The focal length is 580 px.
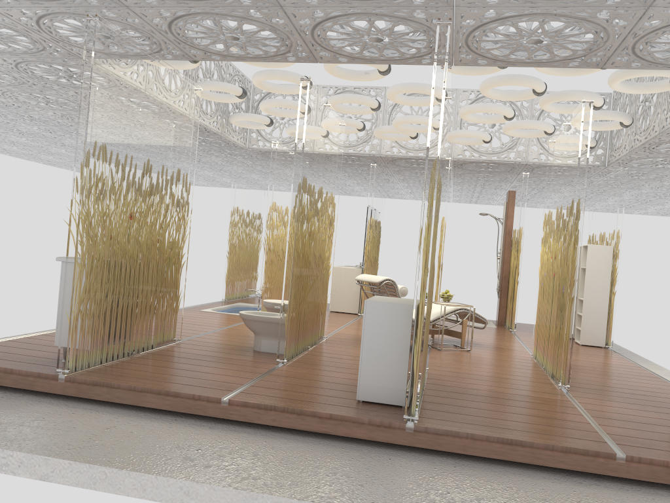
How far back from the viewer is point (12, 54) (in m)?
5.94

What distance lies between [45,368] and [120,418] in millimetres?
943

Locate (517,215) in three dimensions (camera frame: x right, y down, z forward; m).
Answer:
(3.06, -0.61, 9.72)

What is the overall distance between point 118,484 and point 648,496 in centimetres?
290

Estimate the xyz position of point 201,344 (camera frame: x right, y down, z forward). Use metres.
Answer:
(-1.35, 0.95, 5.89)

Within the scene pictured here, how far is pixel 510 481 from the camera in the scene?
3.31 metres

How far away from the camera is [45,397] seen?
4.18 metres

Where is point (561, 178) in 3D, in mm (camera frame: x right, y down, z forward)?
(2322, -749, 5961)

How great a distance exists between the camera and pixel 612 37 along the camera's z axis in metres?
4.25

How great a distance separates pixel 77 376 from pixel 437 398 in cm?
267

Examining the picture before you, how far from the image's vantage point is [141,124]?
485cm

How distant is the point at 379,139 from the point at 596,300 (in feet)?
14.4

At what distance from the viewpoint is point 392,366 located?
161 inches

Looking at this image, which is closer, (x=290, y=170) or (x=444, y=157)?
(x=444, y=157)

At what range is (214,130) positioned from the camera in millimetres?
9220

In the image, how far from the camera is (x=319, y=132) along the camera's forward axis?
5.75 m

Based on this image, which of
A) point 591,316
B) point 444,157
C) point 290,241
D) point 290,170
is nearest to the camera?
point 444,157

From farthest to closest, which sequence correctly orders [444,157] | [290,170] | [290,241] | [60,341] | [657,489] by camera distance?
[290,170]
[290,241]
[444,157]
[60,341]
[657,489]

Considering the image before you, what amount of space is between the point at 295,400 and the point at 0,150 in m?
13.0

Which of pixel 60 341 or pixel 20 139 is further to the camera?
pixel 20 139

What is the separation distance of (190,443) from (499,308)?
7757mm

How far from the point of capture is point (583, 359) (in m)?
7.07

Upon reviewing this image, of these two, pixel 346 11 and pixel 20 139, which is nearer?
pixel 346 11
